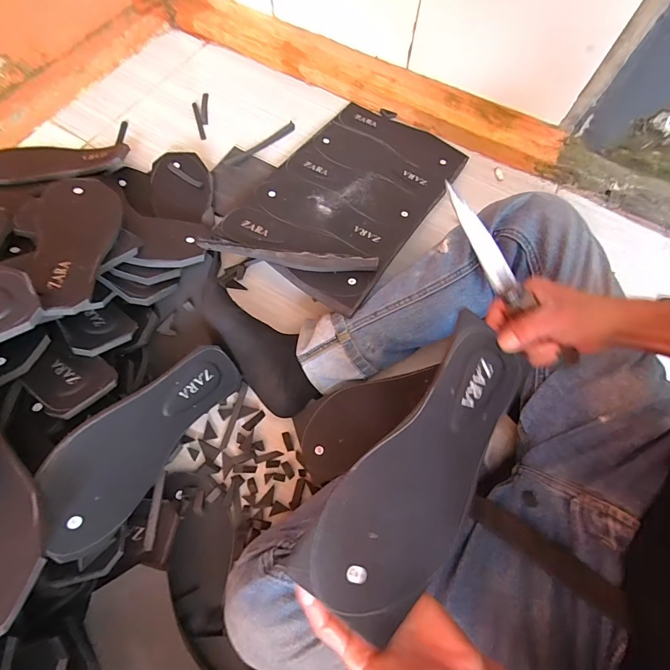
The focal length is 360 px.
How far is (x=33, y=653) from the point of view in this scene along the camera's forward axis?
32.5 cm

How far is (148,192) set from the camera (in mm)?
620

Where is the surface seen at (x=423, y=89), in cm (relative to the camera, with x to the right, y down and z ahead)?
(17.0, -47.0, 70.0)

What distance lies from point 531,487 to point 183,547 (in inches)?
15.96

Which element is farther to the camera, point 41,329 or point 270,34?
point 270,34

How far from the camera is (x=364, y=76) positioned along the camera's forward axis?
2.400ft

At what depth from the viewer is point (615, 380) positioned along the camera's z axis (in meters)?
0.39

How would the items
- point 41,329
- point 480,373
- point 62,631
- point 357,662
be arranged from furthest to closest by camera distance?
point 41,329 > point 62,631 > point 480,373 > point 357,662

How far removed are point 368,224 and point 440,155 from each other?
0.780ft

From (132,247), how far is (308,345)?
0.28m

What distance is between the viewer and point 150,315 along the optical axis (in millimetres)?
521

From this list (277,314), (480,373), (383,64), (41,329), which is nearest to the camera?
(480,373)

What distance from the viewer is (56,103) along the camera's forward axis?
696 millimetres

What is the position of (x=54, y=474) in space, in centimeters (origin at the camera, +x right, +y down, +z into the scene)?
(-26.7, 13.3, 34.6)

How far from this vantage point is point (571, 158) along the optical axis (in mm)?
655

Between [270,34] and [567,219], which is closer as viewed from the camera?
[567,219]

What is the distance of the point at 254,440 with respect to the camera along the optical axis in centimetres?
49.8

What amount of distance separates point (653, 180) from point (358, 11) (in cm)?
75.6

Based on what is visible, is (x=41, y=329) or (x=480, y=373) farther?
(x=41, y=329)

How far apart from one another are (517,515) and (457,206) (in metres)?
0.31

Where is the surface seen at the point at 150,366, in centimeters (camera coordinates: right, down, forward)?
(-25.4, 4.4, 50.3)

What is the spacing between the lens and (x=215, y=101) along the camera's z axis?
0.73m

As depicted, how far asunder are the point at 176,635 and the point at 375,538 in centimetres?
26.2
